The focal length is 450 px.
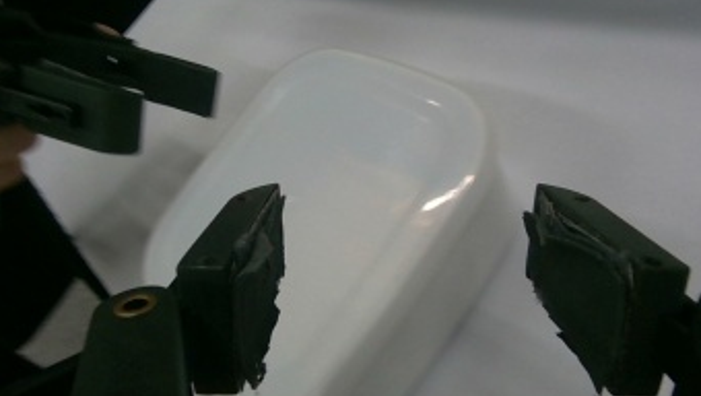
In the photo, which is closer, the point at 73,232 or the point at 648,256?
the point at 648,256

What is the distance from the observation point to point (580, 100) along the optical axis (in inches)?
7.54

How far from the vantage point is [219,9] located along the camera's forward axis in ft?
1.306

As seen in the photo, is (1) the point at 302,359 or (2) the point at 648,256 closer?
(2) the point at 648,256

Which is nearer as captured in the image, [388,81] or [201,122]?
[388,81]

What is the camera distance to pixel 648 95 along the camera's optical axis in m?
0.177

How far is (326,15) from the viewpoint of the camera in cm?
31.4

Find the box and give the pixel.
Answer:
[345,203]

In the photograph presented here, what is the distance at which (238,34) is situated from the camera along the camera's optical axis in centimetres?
36.3

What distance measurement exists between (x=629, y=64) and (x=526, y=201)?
0.248ft

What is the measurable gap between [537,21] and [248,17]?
237 millimetres

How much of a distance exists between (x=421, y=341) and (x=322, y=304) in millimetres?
43

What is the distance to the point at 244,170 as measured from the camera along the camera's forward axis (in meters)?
0.184

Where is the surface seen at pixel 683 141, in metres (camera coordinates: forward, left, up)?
(0.163, -0.126, 0.022)

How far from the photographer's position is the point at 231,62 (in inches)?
13.69

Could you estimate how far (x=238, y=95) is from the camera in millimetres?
323

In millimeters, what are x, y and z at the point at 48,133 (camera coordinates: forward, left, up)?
(162, 107, 23)

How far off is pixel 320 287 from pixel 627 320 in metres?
0.127
